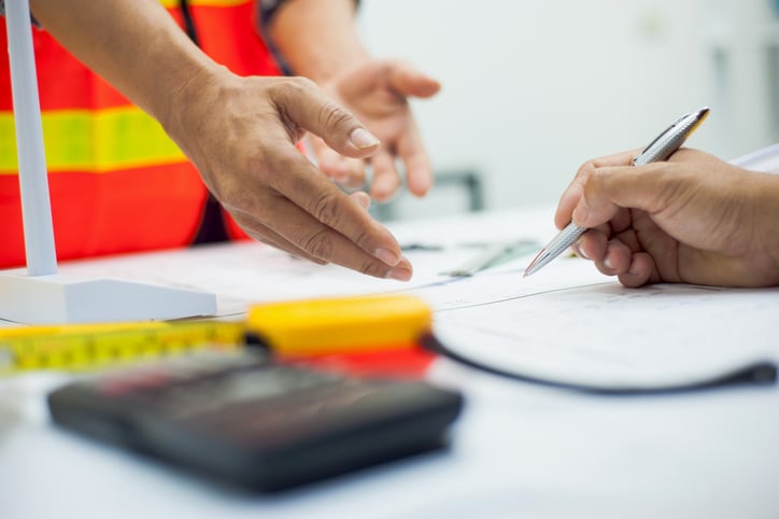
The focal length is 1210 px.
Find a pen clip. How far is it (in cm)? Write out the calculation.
Position in the image: (662, 136)
Edges: (633, 162), (692, 113)
Span in pixels = √((692 − 633)² + (162 − 113)²) = 77 px
True span ≈ 3.9 cm
Depth = focal length × true span ÷ span in pixels = 1210 × 3.9 ÷ 77 = 61.3 cm
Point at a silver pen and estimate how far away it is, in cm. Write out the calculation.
Position in the image: (645, 157)
Edges: (524, 276), (707, 108)
Span in pixels = √((707 − 524)² + (276 − 108)²) = 248 px
True span ≈ 12.7 cm
Depth = focal length × true span ÷ span in pixels = 1210 × 12.7 ÷ 248 = 62.0 cm
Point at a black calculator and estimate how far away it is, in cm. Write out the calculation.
Position in the image: (258, 416)
Edges: (48, 406), (449, 425)
Span in pixels = √((449 − 48)² + (425 − 406)²) = 401 px
True span ≈ 12.7 cm
Depth = focal length × true span ÷ span in pixels = 1210 × 12.7 ÷ 401 = 38.3 cm
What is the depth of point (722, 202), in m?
0.572
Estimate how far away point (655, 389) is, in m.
0.427
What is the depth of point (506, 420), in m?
0.415
